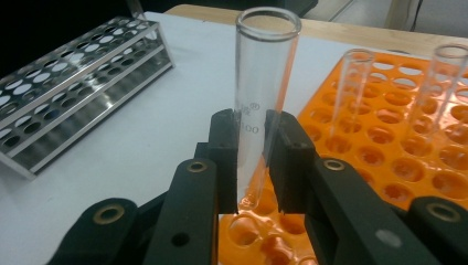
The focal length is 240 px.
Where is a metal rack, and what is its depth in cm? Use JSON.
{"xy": [61, 94], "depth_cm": 28.8}
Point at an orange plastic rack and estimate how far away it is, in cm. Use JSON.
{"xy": [408, 170], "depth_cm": 15.6}
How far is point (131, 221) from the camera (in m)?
0.055
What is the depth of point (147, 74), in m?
0.355
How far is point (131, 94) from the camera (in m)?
0.339
